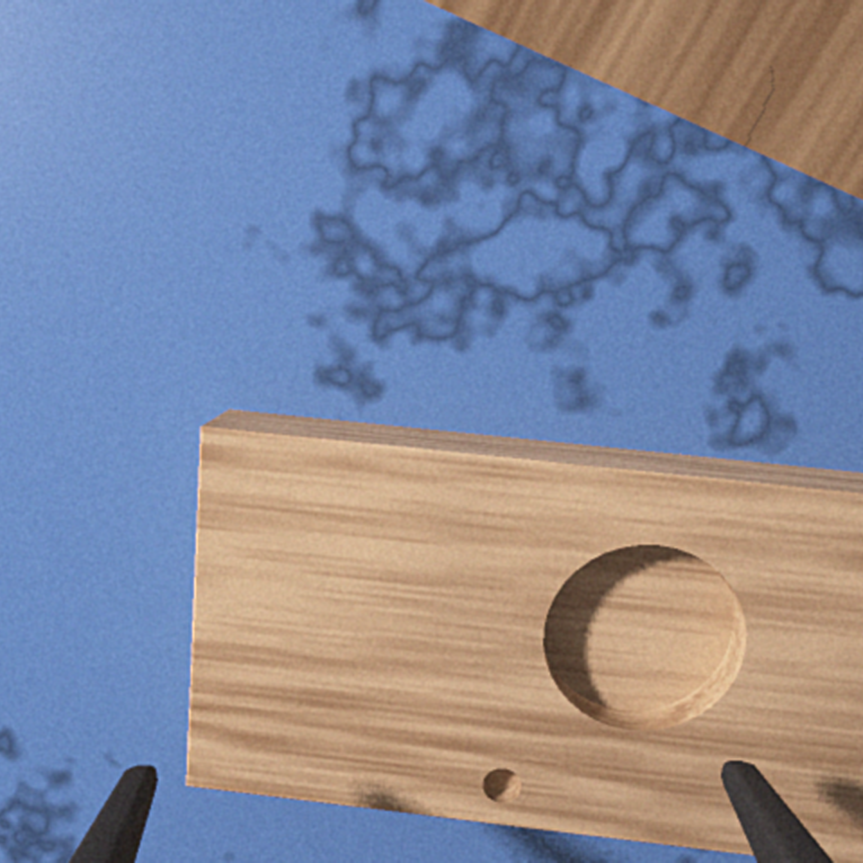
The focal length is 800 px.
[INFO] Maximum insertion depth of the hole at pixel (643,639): 0.7 centimeters
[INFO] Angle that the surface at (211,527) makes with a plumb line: 90 degrees
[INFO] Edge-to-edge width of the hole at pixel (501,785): 0.8 centimeters
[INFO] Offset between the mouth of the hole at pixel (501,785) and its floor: 0.4 centimeters
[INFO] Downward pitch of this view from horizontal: 79 degrees
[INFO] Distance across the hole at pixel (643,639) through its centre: 3.8 centimeters
